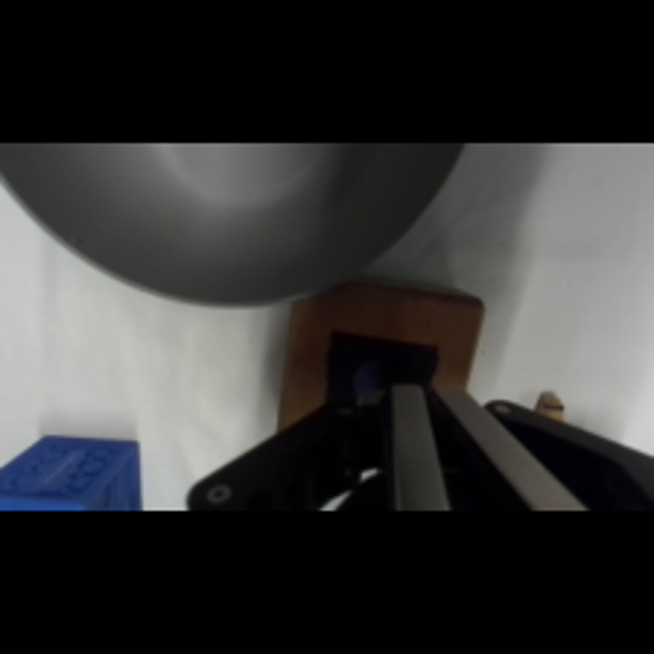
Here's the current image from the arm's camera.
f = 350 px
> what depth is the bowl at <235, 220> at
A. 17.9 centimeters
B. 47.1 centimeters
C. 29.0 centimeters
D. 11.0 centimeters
A
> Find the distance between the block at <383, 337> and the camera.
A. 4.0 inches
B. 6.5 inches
B
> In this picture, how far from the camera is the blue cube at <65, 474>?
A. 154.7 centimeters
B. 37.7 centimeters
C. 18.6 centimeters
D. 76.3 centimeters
C
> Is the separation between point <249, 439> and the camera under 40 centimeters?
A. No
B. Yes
B
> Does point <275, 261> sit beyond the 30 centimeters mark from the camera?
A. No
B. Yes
A
